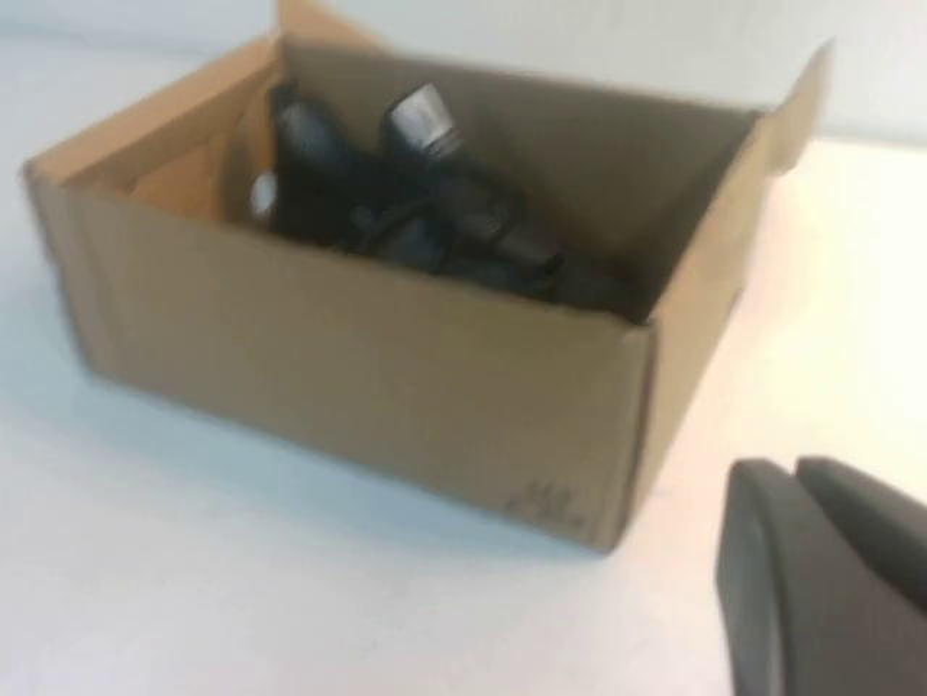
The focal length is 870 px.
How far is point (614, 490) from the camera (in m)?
0.383
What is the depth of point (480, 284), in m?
0.472
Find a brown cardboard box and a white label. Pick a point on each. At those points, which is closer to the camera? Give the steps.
Brown cardboard box: pixel (523, 409), depth ≈ 38.3 cm
White label: pixel (423, 119), depth ≈ 49.8 cm
Comparison: 38.3 < 49.8
Answer: brown cardboard box
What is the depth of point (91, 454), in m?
0.432
